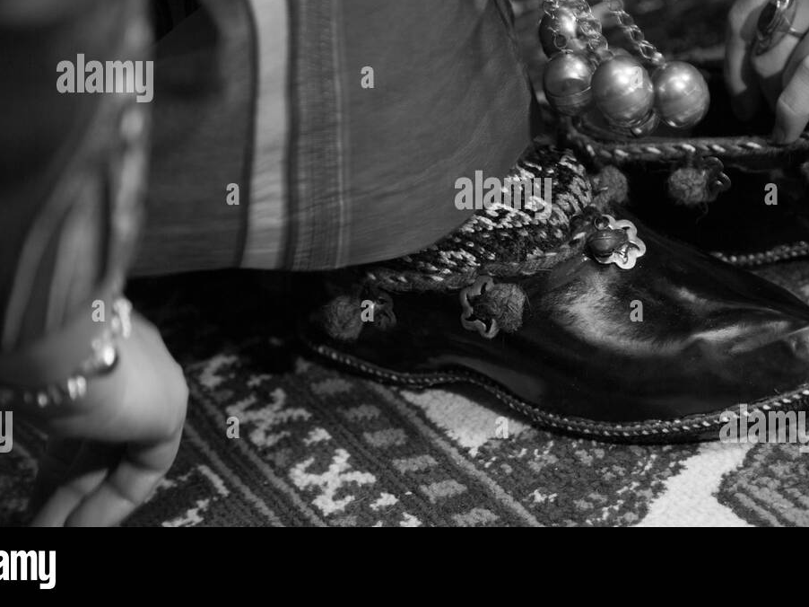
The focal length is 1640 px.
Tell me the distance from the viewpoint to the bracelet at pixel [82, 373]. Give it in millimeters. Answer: 558 mm.
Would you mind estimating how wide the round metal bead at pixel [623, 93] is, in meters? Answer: 0.03 m.
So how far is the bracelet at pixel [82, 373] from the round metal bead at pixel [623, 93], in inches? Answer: 10 in.
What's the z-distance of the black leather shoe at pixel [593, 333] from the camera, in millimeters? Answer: 695 mm.
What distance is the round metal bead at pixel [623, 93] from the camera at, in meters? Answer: 0.68 m.
